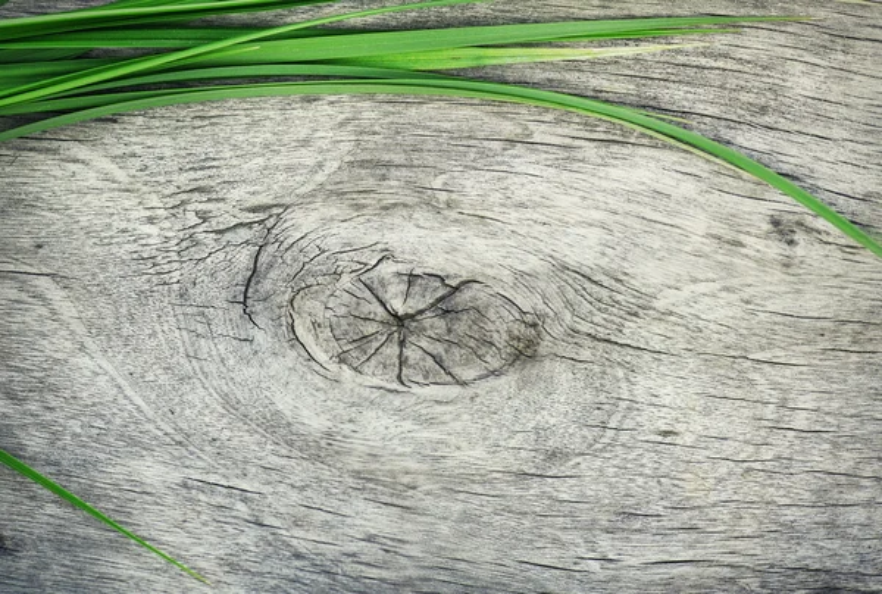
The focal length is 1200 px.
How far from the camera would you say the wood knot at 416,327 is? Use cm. 31.6 centimetres
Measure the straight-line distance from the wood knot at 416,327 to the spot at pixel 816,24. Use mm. 130 millimetres
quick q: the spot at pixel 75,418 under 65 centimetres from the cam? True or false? true
